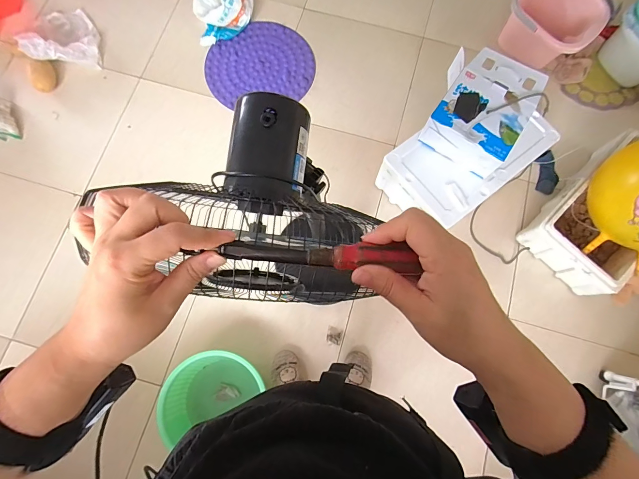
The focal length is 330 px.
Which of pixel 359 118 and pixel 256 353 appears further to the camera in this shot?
pixel 359 118

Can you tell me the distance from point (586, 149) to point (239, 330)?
1.630 meters

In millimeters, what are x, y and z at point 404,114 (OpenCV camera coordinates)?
(384, -556, 1472)

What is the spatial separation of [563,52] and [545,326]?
119.8 centimetres

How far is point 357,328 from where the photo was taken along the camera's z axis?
1269 mm

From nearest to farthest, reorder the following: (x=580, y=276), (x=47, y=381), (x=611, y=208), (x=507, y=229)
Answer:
(x=47, y=381)
(x=611, y=208)
(x=580, y=276)
(x=507, y=229)

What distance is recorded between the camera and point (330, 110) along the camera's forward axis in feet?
4.917

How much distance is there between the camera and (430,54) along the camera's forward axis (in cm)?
155.5

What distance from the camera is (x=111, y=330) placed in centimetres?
21.5

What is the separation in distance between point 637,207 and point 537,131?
0.417 m

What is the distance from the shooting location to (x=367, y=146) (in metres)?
1.457

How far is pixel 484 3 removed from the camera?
161.5cm

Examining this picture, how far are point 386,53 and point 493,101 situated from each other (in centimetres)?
72.4

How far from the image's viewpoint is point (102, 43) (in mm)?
1568

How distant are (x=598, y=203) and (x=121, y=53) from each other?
208.0 cm

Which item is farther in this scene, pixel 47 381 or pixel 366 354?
pixel 366 354

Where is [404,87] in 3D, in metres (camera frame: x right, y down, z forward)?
(0.397, -0.707, 1.533)

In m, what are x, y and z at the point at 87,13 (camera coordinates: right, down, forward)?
(-1.105, -1.075, 1.625)

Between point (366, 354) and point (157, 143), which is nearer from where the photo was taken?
point (366, 354)

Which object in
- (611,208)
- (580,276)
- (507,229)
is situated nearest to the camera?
(611,208)

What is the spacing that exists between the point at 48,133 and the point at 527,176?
2105 millimetres

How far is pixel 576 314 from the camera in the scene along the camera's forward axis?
1252 mm

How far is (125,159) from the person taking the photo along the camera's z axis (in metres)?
1.475
